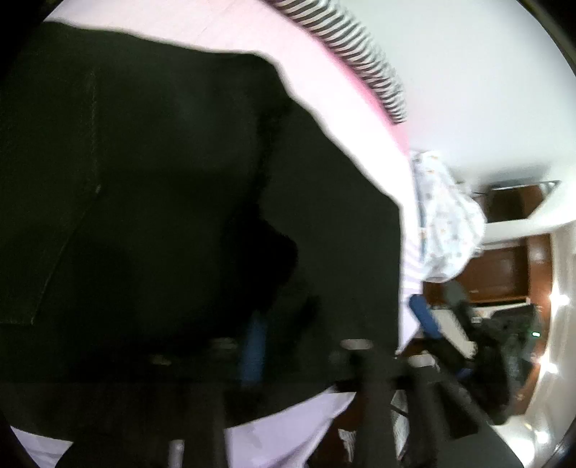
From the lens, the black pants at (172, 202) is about 0.093 metres away.
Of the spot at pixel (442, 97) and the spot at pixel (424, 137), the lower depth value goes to the spot at pixel (442, 97).
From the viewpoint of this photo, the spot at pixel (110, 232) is 0.069 metres away.
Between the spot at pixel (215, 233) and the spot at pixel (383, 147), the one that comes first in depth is the spot at pixel (215, 233).
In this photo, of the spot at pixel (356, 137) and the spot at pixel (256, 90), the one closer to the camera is the spot at pixel (256, 90).
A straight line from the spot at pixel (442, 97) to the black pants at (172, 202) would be 0.789 metres long.
